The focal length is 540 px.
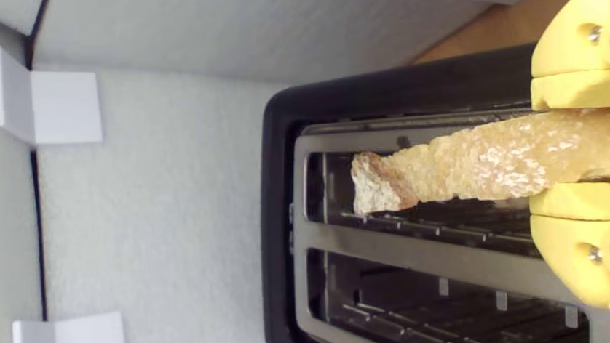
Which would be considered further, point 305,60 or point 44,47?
point 305,60

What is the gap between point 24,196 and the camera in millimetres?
434

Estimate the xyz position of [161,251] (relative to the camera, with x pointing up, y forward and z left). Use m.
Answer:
(-0.075, 0.504, 0.133)

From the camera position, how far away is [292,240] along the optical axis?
45.7 cm

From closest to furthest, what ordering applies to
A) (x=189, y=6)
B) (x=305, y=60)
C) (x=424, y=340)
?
(x=424, y=340) < (x=189, y=6) < (x=305, y=60)

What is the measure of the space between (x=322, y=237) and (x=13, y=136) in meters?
0.271

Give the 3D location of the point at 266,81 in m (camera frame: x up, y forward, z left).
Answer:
(0.108, 0.648, 0.044)

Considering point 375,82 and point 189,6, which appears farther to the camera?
point 189,6

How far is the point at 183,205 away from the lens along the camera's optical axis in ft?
1.754

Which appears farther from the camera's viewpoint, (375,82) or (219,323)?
(219,323)

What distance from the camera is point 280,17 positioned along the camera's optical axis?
531 mm

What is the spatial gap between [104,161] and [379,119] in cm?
26.8

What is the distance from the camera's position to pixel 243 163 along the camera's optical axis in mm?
596

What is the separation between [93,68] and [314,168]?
0.258m

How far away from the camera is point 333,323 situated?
16.80 inches

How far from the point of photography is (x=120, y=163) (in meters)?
0.511

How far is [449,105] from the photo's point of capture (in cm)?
34.2

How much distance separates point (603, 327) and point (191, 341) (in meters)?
0.332

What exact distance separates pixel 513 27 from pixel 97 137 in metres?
0.444

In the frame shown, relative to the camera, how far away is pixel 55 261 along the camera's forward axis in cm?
44.6

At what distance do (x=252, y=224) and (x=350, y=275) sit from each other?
0.148 metres

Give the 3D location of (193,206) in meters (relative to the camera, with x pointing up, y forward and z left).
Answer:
(-0.036, 0.540, 0.111)

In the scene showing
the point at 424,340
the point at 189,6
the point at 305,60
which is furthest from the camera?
the point at 305,60
